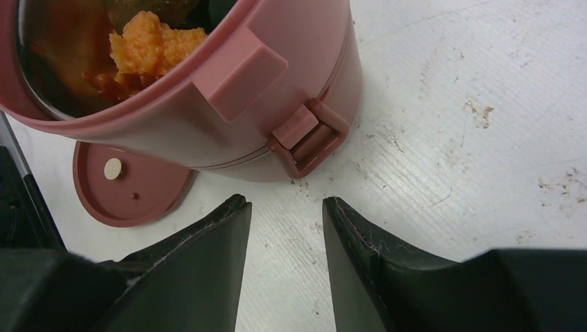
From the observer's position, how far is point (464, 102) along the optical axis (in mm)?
205

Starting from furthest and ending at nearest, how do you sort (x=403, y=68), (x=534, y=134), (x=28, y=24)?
1. (x=403, y=68)
2. (x=534, y=134)
3. (x=28, y=24)

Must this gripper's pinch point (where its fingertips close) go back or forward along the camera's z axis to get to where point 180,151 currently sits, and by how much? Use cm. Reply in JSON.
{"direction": "back", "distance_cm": 3.6}

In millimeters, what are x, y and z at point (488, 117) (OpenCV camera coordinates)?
(132, -32, 199)

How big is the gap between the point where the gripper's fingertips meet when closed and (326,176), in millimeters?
85

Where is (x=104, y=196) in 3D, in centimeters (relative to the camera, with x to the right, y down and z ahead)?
(-18.2, 3.1, 29.1)

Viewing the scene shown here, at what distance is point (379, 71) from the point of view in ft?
0.751

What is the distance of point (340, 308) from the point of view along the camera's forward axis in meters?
0.103

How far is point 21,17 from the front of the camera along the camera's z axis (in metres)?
0.124

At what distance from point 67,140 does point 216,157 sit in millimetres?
297

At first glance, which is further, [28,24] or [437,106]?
[437,106]

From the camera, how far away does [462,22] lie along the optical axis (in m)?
0.215

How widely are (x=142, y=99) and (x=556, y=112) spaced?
0.766 feet

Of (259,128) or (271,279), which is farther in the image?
(271,279)

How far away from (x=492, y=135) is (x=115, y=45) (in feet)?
0.717

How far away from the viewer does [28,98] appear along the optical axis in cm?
11.1

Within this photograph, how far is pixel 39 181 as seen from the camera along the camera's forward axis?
333 millimetres

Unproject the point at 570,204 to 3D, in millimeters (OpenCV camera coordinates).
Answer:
(166, 23, 177)

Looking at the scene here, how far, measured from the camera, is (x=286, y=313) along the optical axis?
0.219 m

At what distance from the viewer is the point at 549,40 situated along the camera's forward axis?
0.640 ft

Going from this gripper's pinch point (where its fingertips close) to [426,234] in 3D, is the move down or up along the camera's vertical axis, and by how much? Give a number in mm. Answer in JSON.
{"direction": "down", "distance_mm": 27}

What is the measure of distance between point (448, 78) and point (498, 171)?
7.2cm

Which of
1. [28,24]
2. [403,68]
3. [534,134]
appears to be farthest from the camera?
[403,68]

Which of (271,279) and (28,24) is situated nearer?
(28,24)

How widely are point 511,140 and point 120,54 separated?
224 millimetres

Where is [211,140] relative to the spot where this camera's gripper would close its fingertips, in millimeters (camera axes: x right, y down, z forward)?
(-26, -28, -39)

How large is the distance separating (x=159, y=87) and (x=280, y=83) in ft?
0.133
